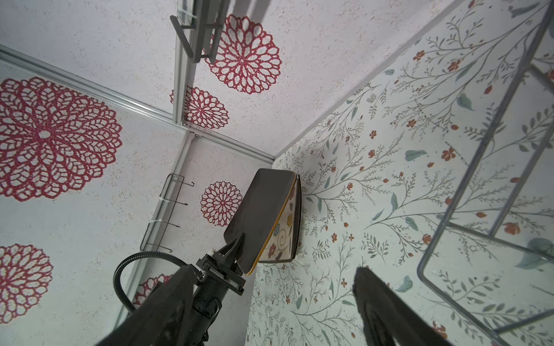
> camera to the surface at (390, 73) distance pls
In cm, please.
40.1 centimetres
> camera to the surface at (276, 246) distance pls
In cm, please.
55.6 centimetres
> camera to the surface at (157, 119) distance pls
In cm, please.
74.2 centimetres
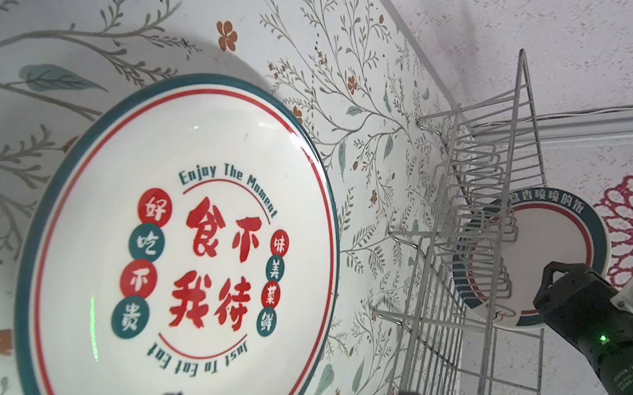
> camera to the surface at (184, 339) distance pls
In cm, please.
18.6 centimetres
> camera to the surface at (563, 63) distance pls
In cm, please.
54.2 centimetres
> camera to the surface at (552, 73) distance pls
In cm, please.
56.7 centimetres
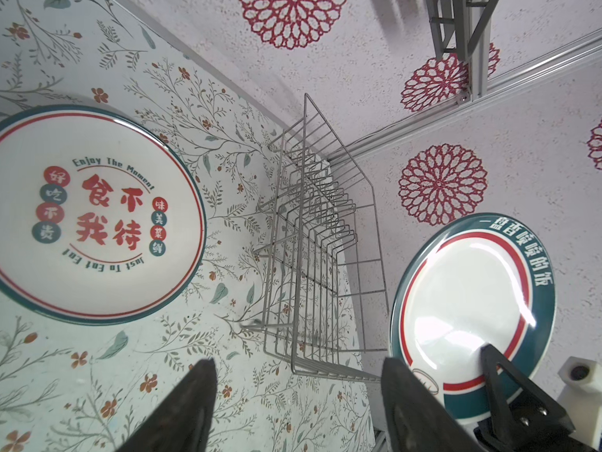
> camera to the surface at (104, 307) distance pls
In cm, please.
23.9 centimetres
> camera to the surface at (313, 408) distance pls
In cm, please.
47.4 centimetres
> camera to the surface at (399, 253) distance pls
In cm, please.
73.9 centimetres
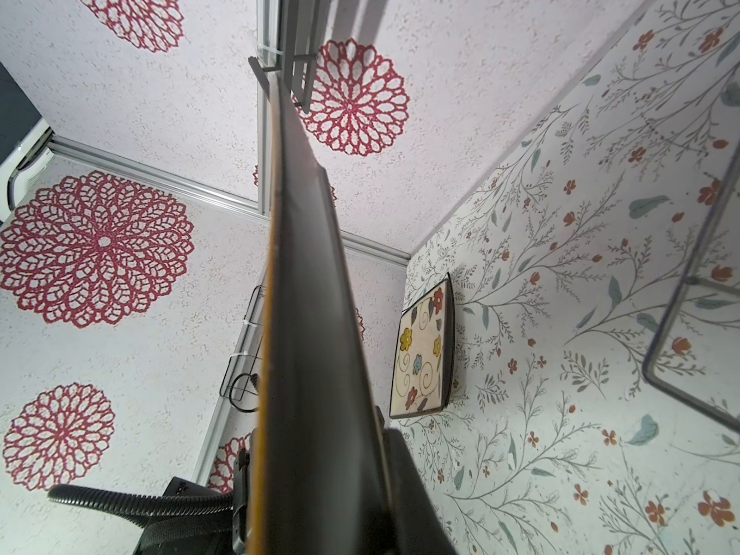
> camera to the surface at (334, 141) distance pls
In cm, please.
61.8 centimetres
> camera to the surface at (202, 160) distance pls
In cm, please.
71.8 centimetres
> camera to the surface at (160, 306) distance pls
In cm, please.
70.0 centimetres
